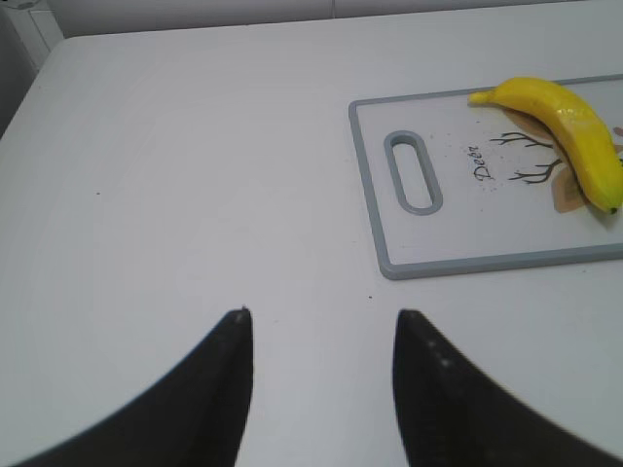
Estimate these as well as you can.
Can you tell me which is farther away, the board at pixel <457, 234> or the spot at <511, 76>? the spot at <511, 76>
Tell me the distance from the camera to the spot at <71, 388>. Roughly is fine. 349 millimeters
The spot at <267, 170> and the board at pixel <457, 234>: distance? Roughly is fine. 193 millimeters
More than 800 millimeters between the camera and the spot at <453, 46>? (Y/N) N
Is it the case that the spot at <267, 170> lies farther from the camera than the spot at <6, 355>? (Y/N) Y
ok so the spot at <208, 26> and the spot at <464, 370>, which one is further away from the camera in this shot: the spot at <208, 26>
